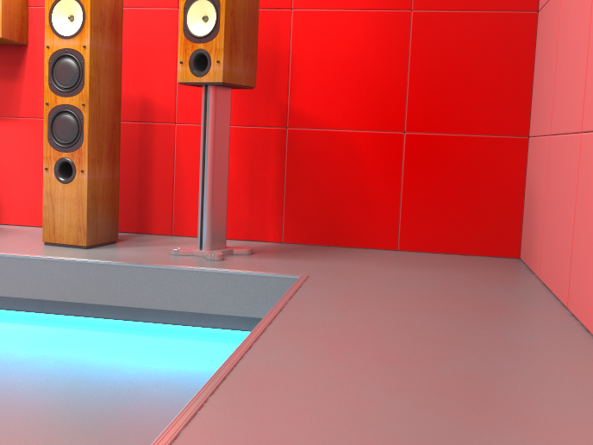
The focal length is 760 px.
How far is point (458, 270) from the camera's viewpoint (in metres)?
2.82

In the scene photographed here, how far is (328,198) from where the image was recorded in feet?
10.8

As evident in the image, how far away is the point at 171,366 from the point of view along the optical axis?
231 cm

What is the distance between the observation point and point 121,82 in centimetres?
338

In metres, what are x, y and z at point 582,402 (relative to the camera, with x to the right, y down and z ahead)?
(0.51, 0.32, 1.39)

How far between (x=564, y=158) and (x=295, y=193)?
1.24 meters

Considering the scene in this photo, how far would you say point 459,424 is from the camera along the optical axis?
1244mm

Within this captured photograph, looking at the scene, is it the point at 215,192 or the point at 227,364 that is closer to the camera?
the point at 227,364

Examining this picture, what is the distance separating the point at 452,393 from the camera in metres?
1.40

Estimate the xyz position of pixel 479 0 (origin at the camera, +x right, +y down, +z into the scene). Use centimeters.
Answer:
(74, -90, 312)

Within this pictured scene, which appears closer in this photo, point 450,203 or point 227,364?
point 227,364

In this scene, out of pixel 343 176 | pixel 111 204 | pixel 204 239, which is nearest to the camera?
pixel 204 239

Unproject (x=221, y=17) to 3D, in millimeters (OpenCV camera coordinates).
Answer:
(-268, -727, 2702)

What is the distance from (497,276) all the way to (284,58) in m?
1.29

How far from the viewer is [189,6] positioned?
2.76 m

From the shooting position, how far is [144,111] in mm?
3377

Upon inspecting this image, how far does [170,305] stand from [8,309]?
29.6 inches

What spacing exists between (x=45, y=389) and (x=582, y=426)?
54.7 inches

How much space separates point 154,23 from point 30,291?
1328 millimetres

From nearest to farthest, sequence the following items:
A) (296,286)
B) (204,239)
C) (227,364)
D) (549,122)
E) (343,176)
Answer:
(227,364)
(296,286)
(549,122)
(204,239)
(343,176)

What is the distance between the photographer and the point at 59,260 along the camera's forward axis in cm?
266

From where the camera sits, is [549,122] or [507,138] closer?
[549,122]

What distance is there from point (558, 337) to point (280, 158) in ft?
5.55
